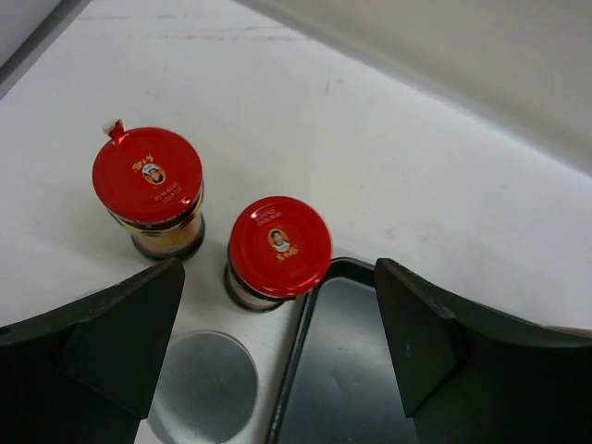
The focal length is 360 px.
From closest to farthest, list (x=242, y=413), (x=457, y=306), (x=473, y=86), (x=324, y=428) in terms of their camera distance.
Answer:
(x=457, y=306)
(x=242, y=413)
(x=324, y=428)
(x=473, y=86)

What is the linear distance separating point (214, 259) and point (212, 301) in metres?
0.04

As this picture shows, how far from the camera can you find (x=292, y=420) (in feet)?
1.05

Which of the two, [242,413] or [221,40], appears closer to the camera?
[242,413]

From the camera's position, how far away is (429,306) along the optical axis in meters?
0.09

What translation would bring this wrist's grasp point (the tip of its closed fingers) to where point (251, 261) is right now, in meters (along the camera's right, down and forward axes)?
(-0.019, 0.004, 0.071)

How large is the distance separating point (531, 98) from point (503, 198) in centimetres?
14.6

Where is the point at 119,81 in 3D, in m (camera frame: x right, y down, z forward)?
(-0.185, -0.159, 0.391)

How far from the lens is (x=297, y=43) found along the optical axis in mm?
460

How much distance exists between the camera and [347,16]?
0.47 meters

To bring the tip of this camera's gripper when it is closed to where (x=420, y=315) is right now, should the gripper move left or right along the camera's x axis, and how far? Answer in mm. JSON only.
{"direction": "right", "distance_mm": 41}

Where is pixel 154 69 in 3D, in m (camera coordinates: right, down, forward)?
(-0.152, -0.178, 0.405)

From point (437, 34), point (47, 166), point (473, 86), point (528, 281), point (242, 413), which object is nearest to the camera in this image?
point (242, 413)

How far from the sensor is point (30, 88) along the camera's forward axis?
0.37 meters

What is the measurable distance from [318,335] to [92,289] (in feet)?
0.69

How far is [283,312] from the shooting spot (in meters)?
0.35

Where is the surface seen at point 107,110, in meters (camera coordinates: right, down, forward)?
(-0.191, -0.123, 0.377)

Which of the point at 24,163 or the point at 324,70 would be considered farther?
the point at 324,70

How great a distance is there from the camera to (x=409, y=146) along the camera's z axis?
0.45 metres

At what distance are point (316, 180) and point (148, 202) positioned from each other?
22.1 cm

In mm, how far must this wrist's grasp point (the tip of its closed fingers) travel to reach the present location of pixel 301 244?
82

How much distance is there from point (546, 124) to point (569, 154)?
0.06m

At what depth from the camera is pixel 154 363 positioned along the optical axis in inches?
4.79

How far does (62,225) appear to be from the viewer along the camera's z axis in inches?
13.03

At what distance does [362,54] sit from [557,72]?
23.7 cm

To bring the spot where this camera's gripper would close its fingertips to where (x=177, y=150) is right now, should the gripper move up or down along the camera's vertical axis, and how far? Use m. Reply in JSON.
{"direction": "up", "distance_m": 0.066}

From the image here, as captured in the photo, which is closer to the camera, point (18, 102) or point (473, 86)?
point (18, 102)
